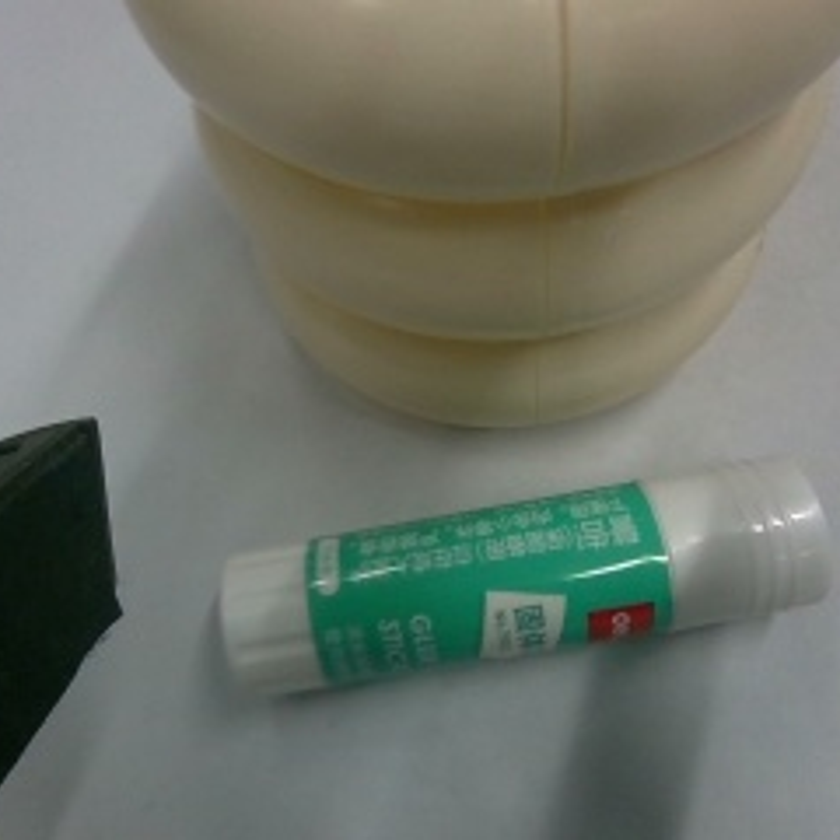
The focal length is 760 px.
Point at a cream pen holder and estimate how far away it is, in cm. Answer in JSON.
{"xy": [509, 166], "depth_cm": 8.5}
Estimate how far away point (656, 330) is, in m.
0.13
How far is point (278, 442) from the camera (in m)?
0.16
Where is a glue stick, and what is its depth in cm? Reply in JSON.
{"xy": [638, 558], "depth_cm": 12.0}
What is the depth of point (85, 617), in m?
0.08
